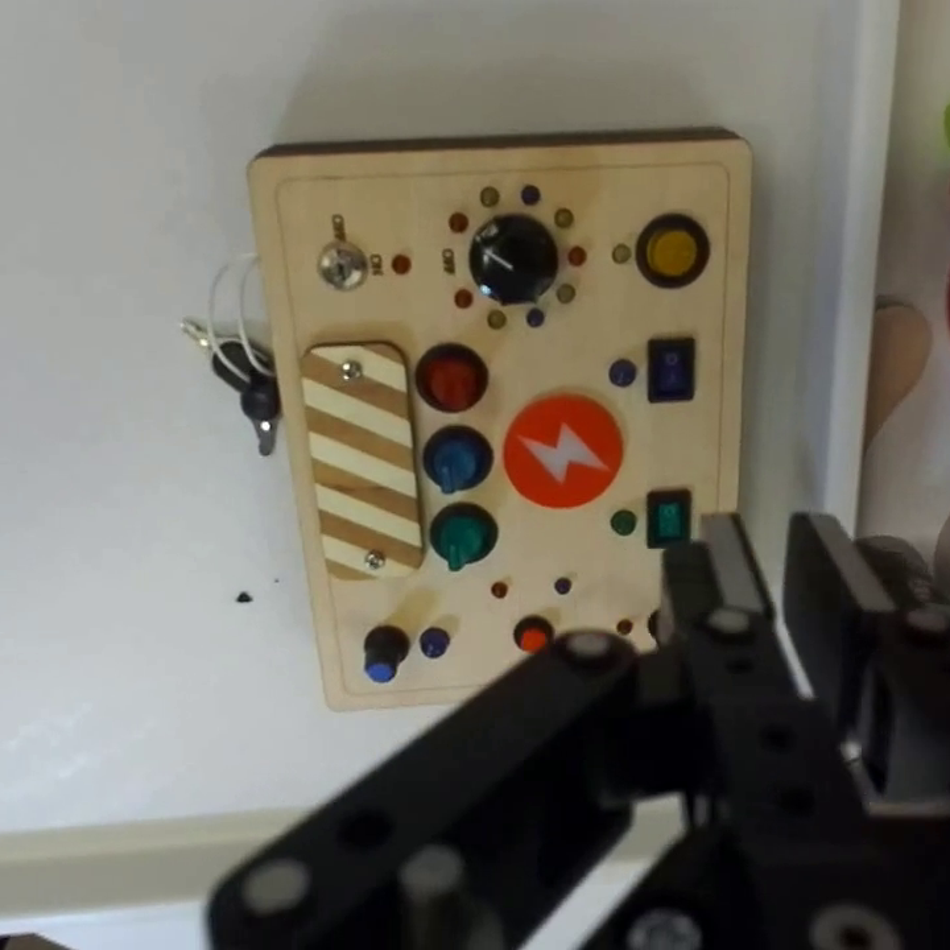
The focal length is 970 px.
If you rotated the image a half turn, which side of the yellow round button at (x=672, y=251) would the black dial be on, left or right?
right

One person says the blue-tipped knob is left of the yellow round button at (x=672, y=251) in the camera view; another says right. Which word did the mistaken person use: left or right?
right

